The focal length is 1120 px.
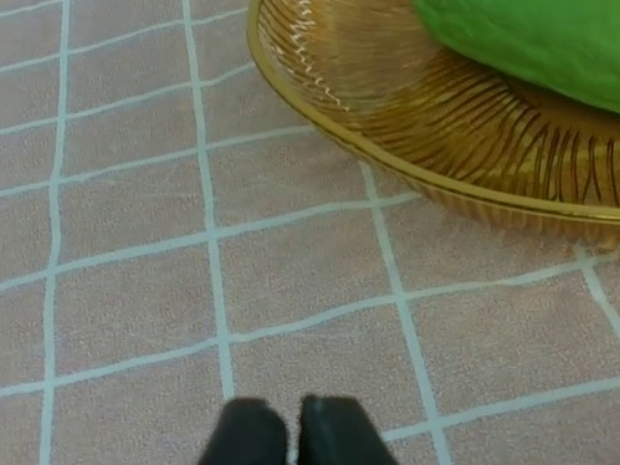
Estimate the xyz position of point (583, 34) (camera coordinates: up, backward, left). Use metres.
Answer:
(0.053, -0.301, -0.073)

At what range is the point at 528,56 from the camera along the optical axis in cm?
31.8

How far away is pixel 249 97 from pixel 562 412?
15.6 centimetres

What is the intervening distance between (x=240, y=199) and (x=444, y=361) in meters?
0.087

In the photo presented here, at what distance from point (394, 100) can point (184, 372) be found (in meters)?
0.113

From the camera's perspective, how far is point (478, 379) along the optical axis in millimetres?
268

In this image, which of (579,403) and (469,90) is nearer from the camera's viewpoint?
(579,403)

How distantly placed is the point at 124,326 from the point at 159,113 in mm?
93

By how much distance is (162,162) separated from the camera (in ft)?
1.142

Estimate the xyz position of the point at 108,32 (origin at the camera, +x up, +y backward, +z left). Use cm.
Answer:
(7.4, -40.9, 7.4)

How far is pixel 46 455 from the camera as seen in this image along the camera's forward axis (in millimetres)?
275

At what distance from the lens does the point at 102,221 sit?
33.3 centimetres

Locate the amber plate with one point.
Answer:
[333, 113]

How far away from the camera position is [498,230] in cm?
30.1

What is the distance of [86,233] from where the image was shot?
0.331 m

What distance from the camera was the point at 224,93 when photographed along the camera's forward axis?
1.209 ft

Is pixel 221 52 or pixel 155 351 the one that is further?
pixel 221 52

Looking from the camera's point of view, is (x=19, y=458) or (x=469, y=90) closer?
(x=19, y=458)
